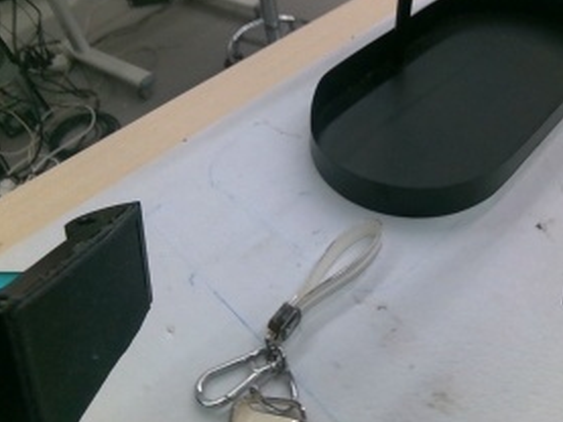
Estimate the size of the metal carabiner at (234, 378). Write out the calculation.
Physical size ≈ 4.9 cm
Edges: (195, 396), (283, 358)
Size in the image = √((283 − 195)² + (396 − 358)²) = 96 px
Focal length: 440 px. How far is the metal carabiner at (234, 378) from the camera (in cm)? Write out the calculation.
Distance = focal length × physical size / size in the image = 440 × 4.9 / 96 = 22.5 cm
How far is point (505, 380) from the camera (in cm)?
21.9
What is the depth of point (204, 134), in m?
0.364
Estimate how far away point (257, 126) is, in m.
0.364
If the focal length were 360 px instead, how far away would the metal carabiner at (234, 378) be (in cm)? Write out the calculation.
Distance = focal length × physical size / size in the image = 360 × 4.9 / 96 = 18.4 cm
